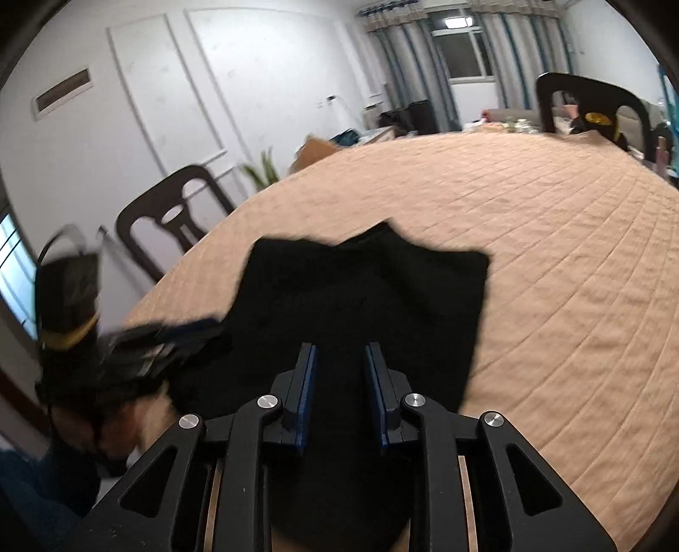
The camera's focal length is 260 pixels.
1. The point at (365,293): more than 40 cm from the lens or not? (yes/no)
no
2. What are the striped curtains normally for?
Covering the window
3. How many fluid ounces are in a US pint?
There are 16 US fluid ounces in a US pint.
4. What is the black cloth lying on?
The black cloth is lying on a quilted, peach-coloured cover.
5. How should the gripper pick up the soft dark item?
Pinch an edge and lift gently
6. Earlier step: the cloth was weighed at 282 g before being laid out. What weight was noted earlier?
282 g
